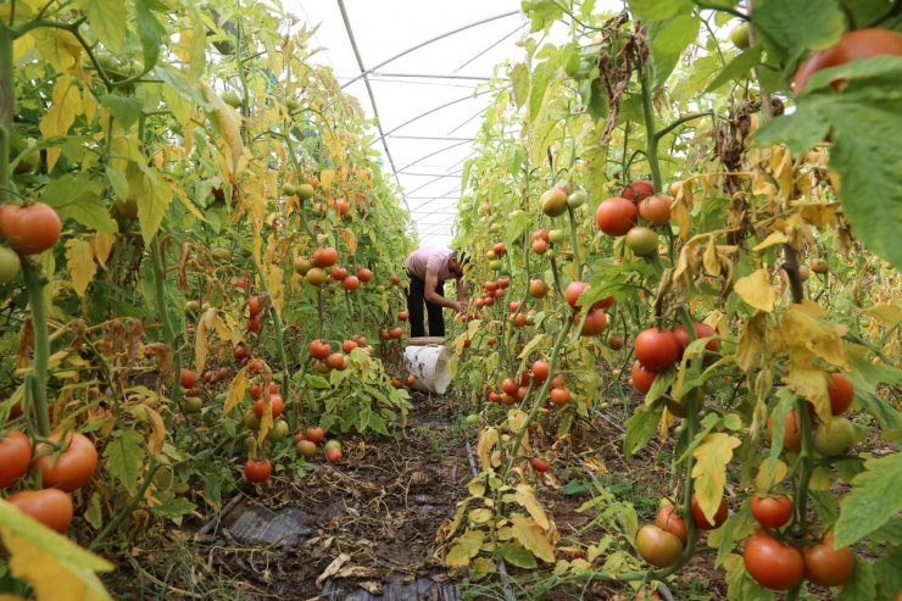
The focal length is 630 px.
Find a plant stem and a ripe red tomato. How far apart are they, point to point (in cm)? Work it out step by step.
Plant stem: pixel (38, 345), depth ~ 80.0 cm
Ripe red tomato: pixel (66, 462), depth ~ 75.4 cm
Gap in the image plane ~ 15.2 cm
Depth gap = 80.0 - 75.4 = 4.6 cm
Distance = sqrt(gap in the image plane**2 + depth gap**2) = sqrt(15.2**2 + 4.6**2) = 15.9 cm
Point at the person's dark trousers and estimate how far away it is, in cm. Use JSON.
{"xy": [429, 307], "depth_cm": 468.0}
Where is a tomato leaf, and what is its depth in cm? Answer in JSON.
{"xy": [870, 500], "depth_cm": 65.2}
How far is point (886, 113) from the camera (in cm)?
49.1
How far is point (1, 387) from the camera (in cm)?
120.5
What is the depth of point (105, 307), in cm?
126.4
